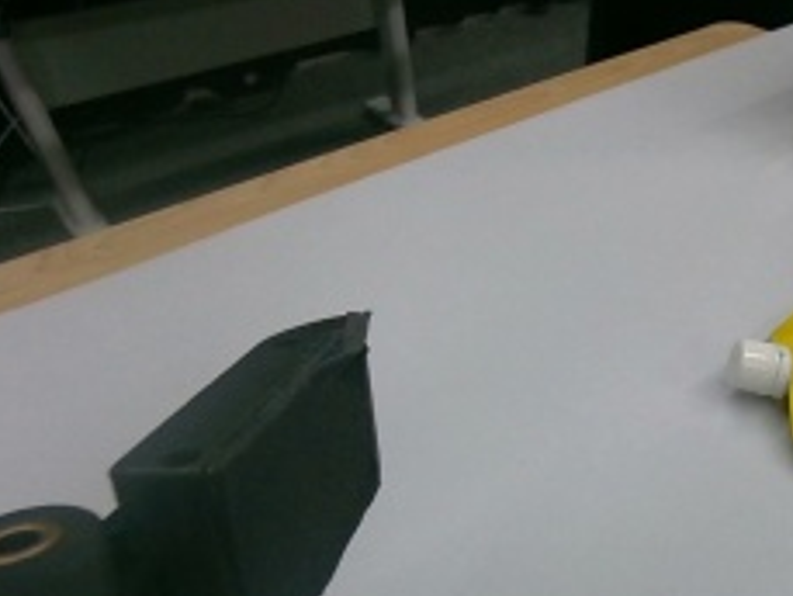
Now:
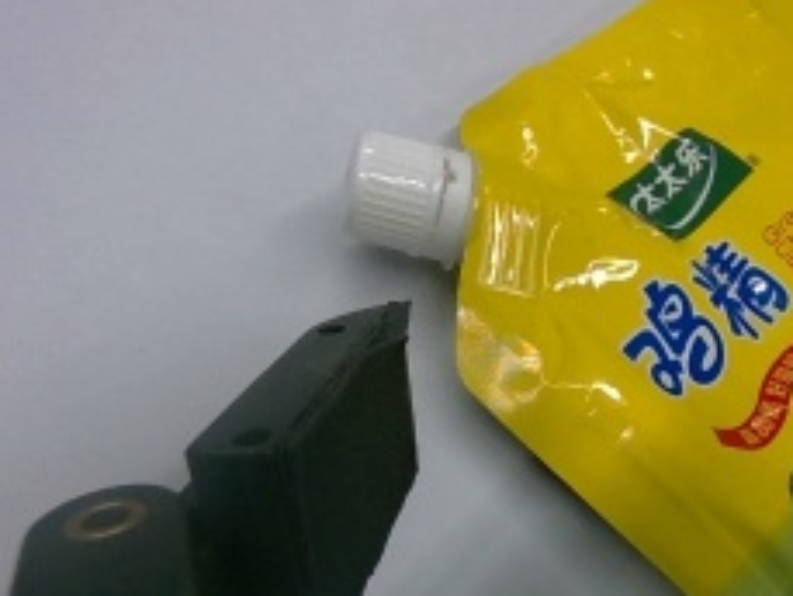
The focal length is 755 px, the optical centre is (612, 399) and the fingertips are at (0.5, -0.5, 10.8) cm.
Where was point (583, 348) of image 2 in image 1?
out of view
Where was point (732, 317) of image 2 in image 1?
out of view
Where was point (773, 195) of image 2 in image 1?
out of view
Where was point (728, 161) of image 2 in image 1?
out of view
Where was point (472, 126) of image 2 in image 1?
[778, 336]
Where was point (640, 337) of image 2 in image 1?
out of view
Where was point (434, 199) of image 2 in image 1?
[776, 365]
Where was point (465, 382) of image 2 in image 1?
out of view
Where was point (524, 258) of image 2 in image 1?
out of view
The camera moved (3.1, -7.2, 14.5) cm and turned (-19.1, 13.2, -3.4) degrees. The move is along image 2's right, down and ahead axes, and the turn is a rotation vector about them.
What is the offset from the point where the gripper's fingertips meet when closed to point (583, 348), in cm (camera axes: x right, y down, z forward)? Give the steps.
Match in image 1: out of view, so can't triangulate
Estimated depth ≈ 13.6 cm
Right of the camera = (x − centre x) × depth ÷ focal length = (583 − 612) × 13.6 ÷ 755 = -0.5 cm
Down from the camera = (y − centre y) × depth ÷ focal length = (348 − 399) × 13.6 ÷ 755 = -0.9 cm
From the fingertips = (right, down, depth) − fingertips = (-0.5, -0.9, 13.6) − (0.5, -0.5, 10.8) = (-1.0, -0.4, 2.8) cm
Would closing now pinch that exact spot? no
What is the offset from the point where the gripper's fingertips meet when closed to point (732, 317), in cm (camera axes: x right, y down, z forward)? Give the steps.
Match in image 1: out of view, so can't triangulate
Estimated depth ≈ 15.2 cm
Right of the camera = (x − centre x) × depth ÷ focal length = (732 − 612) × 15.2 ÷ 755 = 2.4 cm
Down from the camera = (y − centre y) × depth ÷ focal length = (317 − 399) × 15.2 ÷ 755 = -1.7 cm
From the fingertips = (right, down, depth) − fingertips = (2.4, -1.7, 15.2) − (0.5, -0.5, 10.8) = (1.9, -1.2, 4.4) cm
Would closing now pinch that exact spot? no
